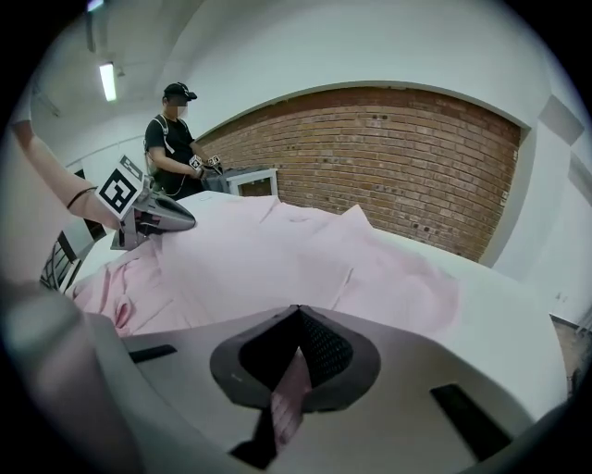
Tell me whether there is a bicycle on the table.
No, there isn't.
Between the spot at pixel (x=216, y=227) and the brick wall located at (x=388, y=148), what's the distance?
1.153 m
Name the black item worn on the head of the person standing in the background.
A cap.
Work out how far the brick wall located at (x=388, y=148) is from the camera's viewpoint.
0.798 m
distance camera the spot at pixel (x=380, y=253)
0.163 m
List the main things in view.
Pink fabric on a white table, two grippers, a black-and-white square marker, a person in black, a brick wall and a ceiling light.
